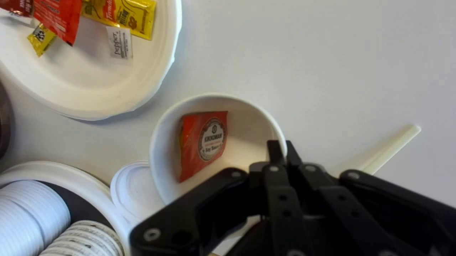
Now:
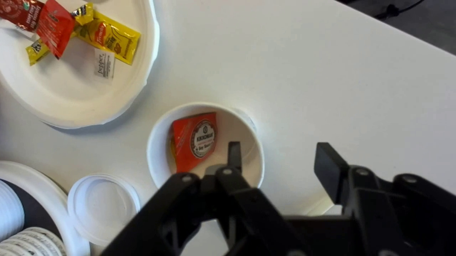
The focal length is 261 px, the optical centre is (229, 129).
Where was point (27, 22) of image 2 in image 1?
[21, 6]
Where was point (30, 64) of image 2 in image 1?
[38, 55]
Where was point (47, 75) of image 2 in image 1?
[58, 64]
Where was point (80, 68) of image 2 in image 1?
[93, 51]
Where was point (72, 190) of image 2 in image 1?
[113, 181]
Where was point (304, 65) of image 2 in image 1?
[350, 15]
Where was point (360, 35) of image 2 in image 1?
out of view
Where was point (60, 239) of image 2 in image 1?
[111, 229]
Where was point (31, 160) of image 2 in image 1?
[61, 156]
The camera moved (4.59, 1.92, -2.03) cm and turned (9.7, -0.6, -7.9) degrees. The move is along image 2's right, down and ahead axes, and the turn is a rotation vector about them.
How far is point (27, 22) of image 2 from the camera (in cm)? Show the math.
Same point in image 1: (21, 6)
Lens distortion: small
With the camera's turn undone = (21, 6) rotated by (-9.7, 0.6, 7.9) degrees = (54, 33)
Shift in x = 54 - 27 = 27 px
Pixels from centre = 54 - 229 = -175 px
Depth = (focal length · move right - pixels from centre · move ahead) / shift = (261 · 4.59 - (-175) · (-2.03)) / 27 = (1197.99 - 355.25) / 27 = 842.74 / 27 = 31.2 cm
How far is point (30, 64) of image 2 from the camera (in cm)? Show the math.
Same point in image 1: (38, 55)
Lens distortion: small
With the camera's turn undone = (38, 55) rotated by (-9.7, 0.6, 7.9) degrees = (58, 77)
Shift in x = 58 - 30 = 28 px
Pixels from centre = 58 - 229 = -171 px
Depth = (focal length · move right - pixels from centre · move ahead) / shift = (261 · 4.59 - (-171) · (-2.03)) / 28 = (1197.99 - 347.13) / 28 = 850.86 / 28 = 30.4 cm
